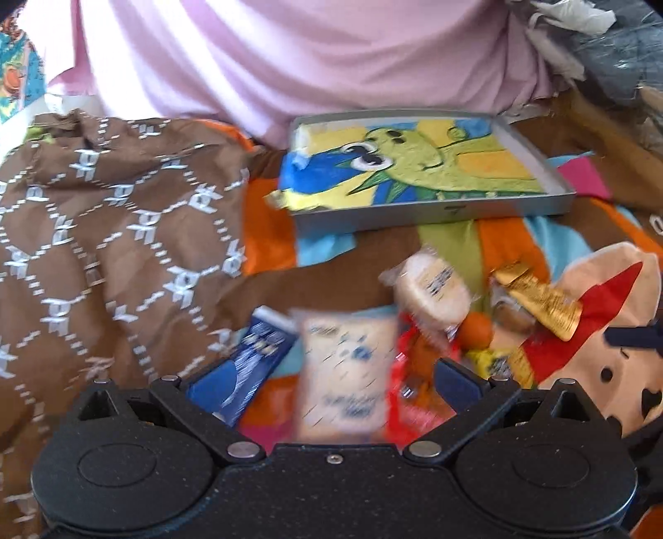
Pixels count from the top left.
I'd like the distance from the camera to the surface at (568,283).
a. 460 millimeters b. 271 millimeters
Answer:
b
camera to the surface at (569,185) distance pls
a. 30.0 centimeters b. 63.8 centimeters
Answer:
a
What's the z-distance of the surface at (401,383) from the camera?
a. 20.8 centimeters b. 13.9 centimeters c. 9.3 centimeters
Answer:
a
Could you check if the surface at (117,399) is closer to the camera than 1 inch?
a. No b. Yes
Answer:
a
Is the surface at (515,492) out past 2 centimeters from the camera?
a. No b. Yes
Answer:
b
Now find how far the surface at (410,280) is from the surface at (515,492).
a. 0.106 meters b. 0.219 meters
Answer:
b
